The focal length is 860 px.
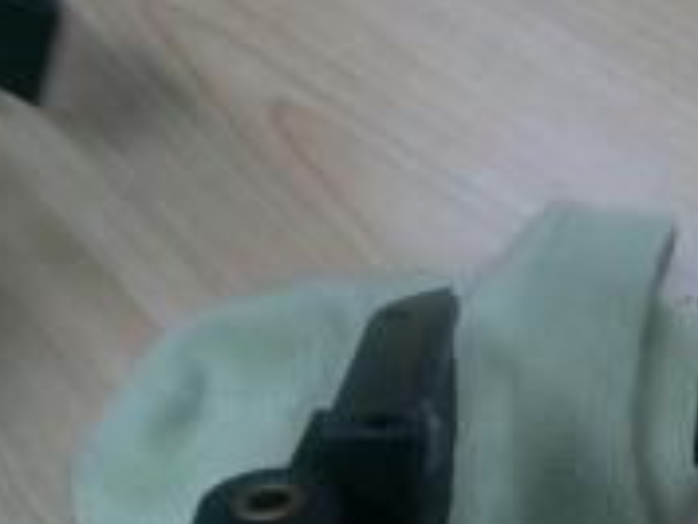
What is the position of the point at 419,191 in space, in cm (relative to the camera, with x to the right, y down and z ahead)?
(1.4, -1.3, 16.2)

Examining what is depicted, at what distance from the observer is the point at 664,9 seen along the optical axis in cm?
17.4

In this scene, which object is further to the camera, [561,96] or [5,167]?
[5,167]

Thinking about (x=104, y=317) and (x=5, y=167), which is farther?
(x=5, y=167)

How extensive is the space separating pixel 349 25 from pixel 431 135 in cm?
3.8

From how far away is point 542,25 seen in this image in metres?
0.179

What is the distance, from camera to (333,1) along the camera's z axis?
0.646ft

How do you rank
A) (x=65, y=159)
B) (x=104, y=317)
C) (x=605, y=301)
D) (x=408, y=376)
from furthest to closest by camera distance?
(x=65, y=159)
(x=104, y=317)
(x=605, y=301)
(x=408, y=376)

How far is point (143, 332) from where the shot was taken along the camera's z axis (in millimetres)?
158

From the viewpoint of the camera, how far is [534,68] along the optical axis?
6.81 inches

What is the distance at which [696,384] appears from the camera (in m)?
0.106

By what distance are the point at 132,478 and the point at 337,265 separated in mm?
49

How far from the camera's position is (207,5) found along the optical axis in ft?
0.672

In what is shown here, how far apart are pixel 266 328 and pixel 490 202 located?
5.0cm

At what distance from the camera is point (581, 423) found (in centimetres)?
9.9

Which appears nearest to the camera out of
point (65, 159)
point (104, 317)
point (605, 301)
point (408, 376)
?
point (408, 376)

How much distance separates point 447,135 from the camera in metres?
0.168

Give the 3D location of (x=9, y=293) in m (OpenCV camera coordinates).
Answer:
(-0.061, 0.006, 0.170)

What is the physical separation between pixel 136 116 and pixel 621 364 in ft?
0.407

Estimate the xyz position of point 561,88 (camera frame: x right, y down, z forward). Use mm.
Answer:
(43, -34, 169)

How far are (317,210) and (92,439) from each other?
5.6 centimetres

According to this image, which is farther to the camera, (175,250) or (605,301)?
(175,250)

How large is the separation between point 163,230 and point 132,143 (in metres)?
0.025
